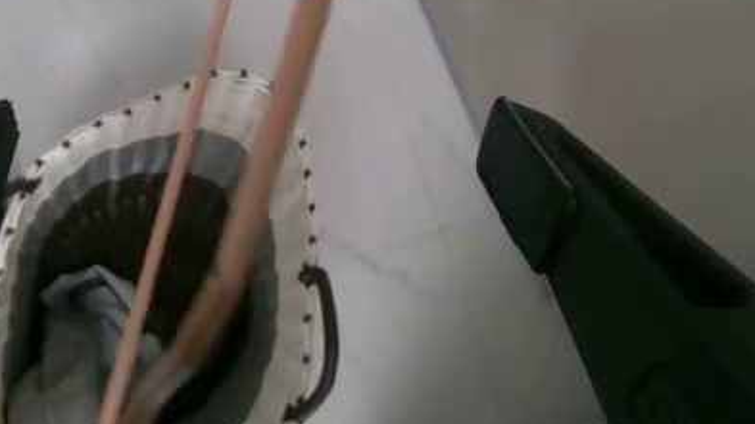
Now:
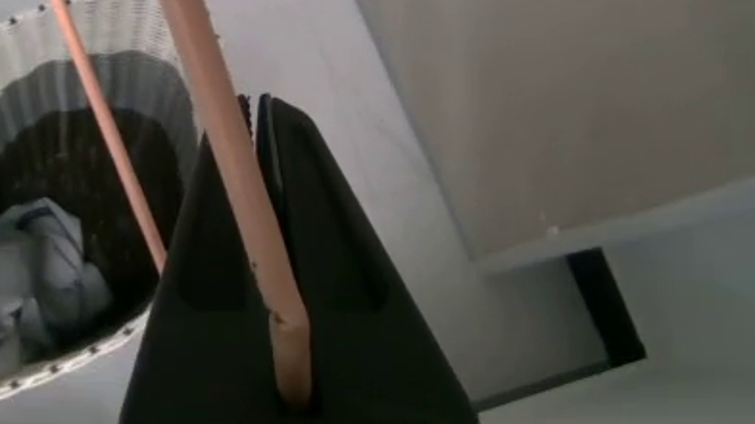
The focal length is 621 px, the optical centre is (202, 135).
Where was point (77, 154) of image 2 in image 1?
[125, 207]
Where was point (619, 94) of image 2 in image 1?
[753, 163]
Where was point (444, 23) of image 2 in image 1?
[530, 45]
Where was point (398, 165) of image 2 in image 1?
[467, 193]
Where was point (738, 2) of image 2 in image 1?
out of view
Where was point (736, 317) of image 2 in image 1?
out of view
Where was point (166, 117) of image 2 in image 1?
[227, 182]
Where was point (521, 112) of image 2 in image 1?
[621, 158]
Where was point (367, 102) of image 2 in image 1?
[434, 122]
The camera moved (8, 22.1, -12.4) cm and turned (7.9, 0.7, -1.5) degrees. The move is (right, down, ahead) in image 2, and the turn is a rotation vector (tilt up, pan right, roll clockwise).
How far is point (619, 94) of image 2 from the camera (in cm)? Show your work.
In image 1: (753, 163)
Lens distortion: too large to triangulate
Depth by eye ≈ 89.4 cm
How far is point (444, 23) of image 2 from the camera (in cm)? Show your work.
In image 1: (530, 45)
Lens distortion: small
Without the rotation = (530, 45) rotated by (-7.9, -0.7, 1.5) degrees = (518, 140)
Disparity in y = 140 - 23 = 117 px
Pixels from centre = 140 - 135 = 5 px
Depth = (focal length * move down - pixels from centre * move ahead) / disparity = (621 * 22.1 - 5 * (-12.4)) / 117 = (13724.1 - (-62)) / 117 = 13786.1 / 117 = 117.8 cm
